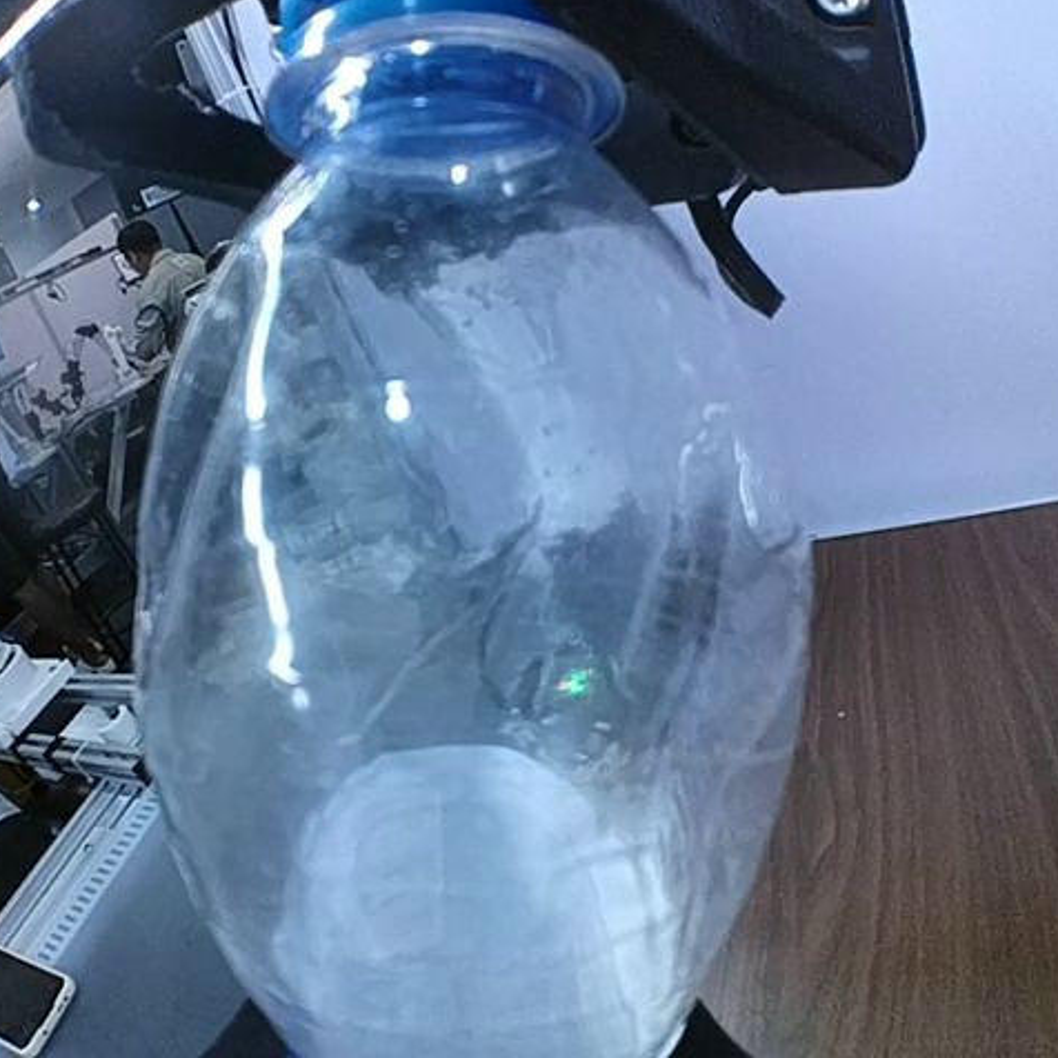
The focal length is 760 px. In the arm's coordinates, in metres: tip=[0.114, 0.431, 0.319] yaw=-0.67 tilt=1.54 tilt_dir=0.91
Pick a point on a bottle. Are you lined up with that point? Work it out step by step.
Bottle: at (478, 579)
Spot straight below the gripper: below the image
Error right in the image ≈ 0.022 m
Error up in the image ≈ -0.012 m (measured parallel to the ground, though from here the point appears above the landing spot)
Image right, in the arm's axes = (cos(yaw), sin(yaw)) = (cos(-0.67), sin(-0.67)) = (0.784, -0.621)
Image up, in the arm's axes = (-sin(yaw), cos(yaw)) = (0.621, 0.784)
Move = error right * image right + error up * image up = 0.022 * (0.784, -0.621) + (-0.012) * (0.621, 0.784) = (0.010, -0.023) m
Target = tip + move = (0.114, 0.431) + (0.010, -0.023) = (0.124, 0.408) m
Length of the move = sqrt(0.010^2 + (-0.023)^2) = 0.025 m
Lined up (within 0.02 m)? 0.025 >= 0.02, so no
